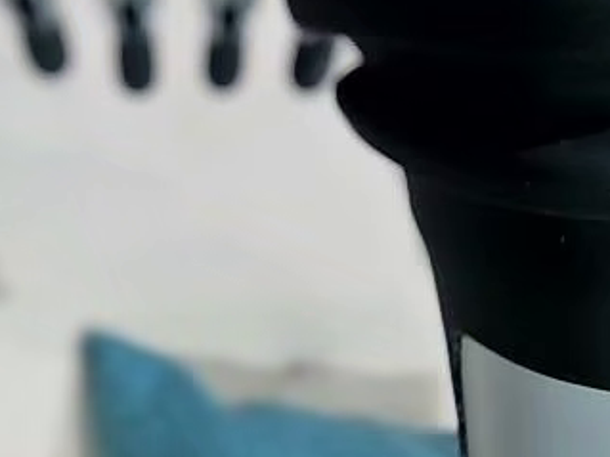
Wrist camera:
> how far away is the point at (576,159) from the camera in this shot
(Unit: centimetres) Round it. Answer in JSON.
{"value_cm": 7}
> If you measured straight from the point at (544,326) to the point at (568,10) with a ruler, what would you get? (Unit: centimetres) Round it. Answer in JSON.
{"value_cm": 4}
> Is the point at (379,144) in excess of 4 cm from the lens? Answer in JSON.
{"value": true}
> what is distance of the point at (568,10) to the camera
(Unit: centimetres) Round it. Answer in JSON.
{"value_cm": 6}
